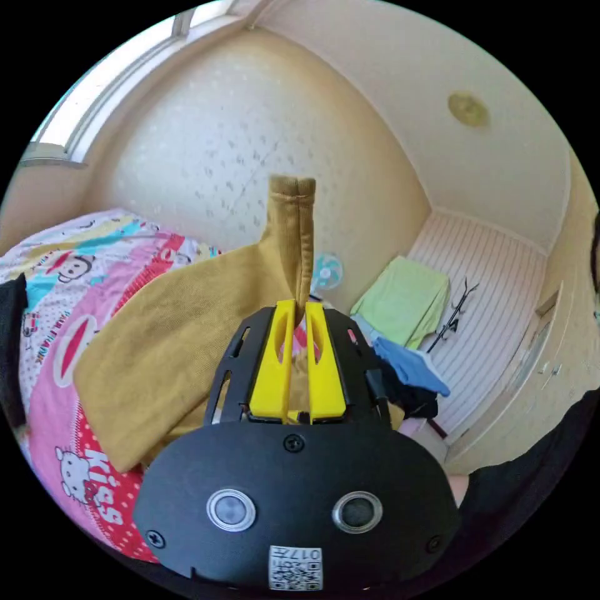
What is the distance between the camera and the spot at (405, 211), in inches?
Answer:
About 80 inches from the camera.
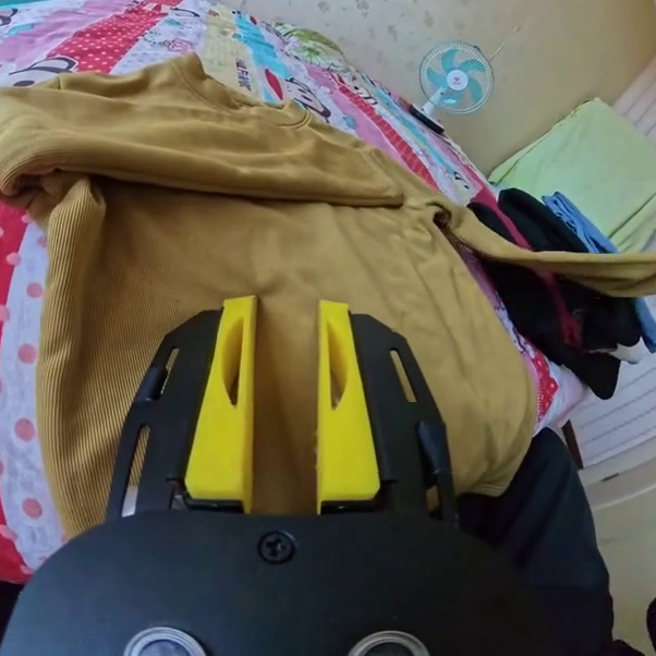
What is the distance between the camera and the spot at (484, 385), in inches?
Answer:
About 10 inches from the camera.
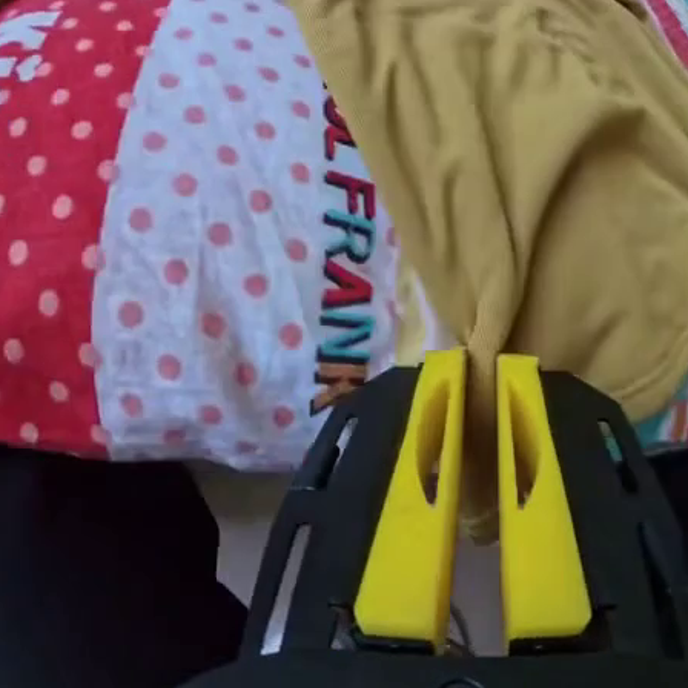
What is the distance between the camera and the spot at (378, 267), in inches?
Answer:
About 6 inches from the camera.
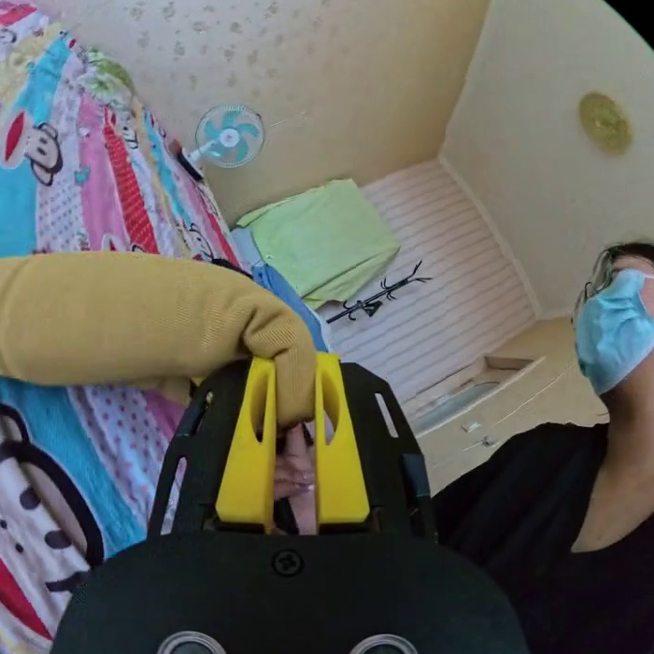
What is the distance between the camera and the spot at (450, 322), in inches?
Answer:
About 102 inches from the camera.
